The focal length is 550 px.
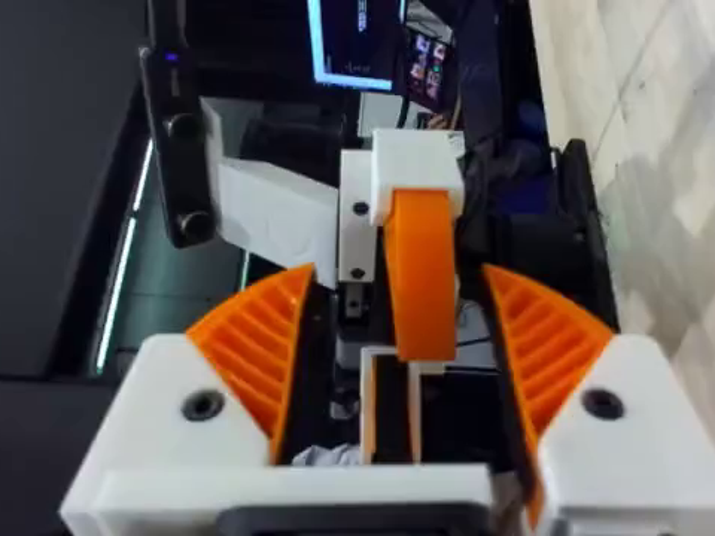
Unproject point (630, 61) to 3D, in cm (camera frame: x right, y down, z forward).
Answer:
(20.1, -15.2, 38.7)

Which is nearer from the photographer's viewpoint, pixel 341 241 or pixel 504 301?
pixel 504 301

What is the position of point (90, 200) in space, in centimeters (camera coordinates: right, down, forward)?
(-93.0, -23.8, 195.4)

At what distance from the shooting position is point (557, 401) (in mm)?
116

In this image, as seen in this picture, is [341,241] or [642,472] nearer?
[642,472]

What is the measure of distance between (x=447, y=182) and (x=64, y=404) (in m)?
1.603

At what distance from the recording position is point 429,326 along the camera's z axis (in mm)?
185

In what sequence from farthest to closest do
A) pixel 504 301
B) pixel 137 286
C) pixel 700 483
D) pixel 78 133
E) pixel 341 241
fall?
pixel 137 286, pixel 78 133, pixel 341 241, pixel 504 301, pixel 700 483

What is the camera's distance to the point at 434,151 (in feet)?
0.745

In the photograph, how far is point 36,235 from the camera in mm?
1869

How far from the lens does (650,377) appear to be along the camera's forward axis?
116mm

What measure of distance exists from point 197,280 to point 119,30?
1283 mm

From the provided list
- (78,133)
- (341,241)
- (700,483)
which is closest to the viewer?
(700,483)

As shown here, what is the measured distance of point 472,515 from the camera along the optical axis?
0.092 metres

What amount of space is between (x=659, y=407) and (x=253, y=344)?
3.60 inches

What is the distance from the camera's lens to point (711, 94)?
0.290m

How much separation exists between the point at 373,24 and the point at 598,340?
5.949 ft

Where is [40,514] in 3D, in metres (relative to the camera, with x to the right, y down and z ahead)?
(-0.779, 0.609, 1.400)

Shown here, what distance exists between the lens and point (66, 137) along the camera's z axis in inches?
80.71

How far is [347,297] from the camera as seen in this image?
314 mm

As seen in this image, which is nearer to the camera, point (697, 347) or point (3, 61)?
point (697, 347)

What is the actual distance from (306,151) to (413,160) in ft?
0.422

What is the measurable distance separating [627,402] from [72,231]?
2060mm
